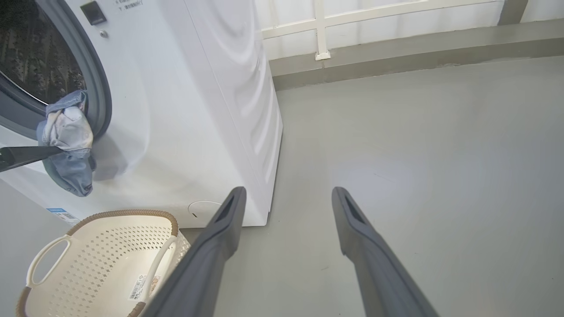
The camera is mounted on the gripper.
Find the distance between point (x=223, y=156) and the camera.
About 32.9 cm

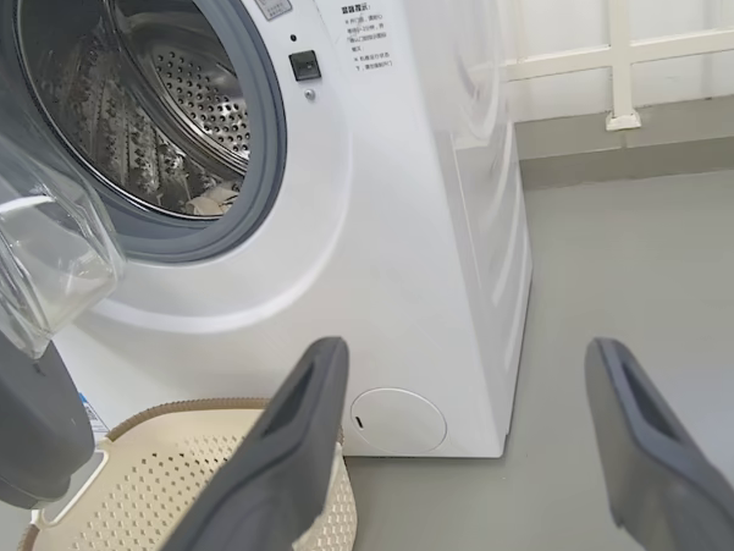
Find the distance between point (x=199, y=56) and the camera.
About 77.7 cm

